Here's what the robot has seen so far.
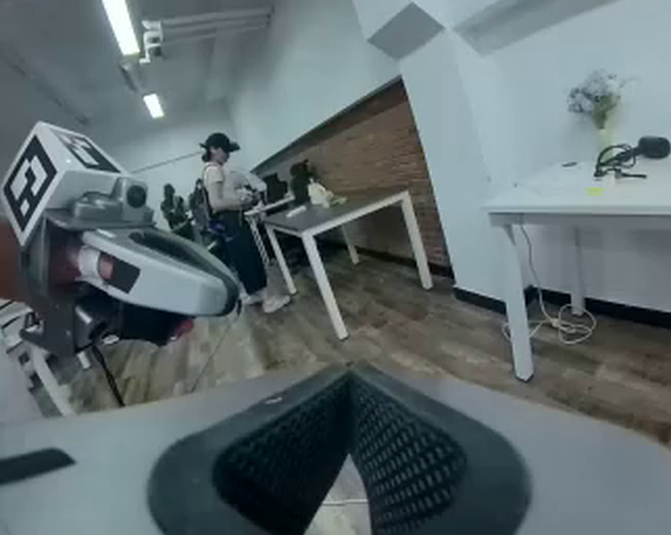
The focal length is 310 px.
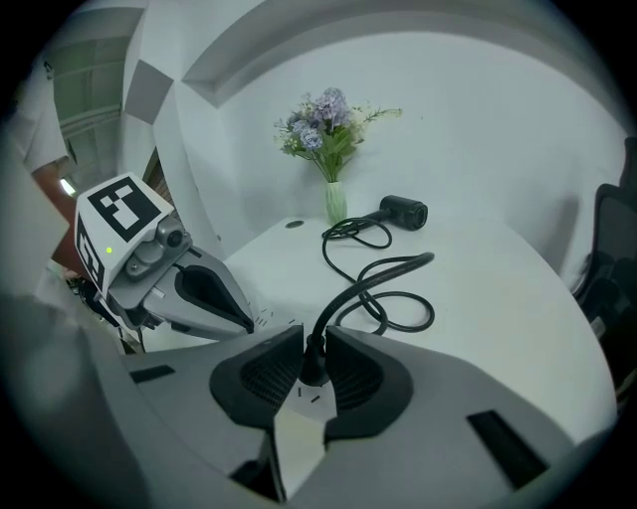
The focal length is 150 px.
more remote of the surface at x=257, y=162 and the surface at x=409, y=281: the surface at x=257, y=162
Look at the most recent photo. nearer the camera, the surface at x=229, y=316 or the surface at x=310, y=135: the surface at x=229, y=316
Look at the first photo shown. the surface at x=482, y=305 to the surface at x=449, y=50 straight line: 1.44 m
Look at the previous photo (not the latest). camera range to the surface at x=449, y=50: 1.20 m
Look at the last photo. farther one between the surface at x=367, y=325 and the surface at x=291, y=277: the surface at x=291, y=277
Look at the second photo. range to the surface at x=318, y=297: 0.22 m
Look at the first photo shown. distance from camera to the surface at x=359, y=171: 2.85 m
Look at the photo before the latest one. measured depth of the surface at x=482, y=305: 1.81 m
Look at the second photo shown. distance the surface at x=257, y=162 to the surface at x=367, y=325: 0.67 m
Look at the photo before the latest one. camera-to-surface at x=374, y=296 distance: 2.49 m
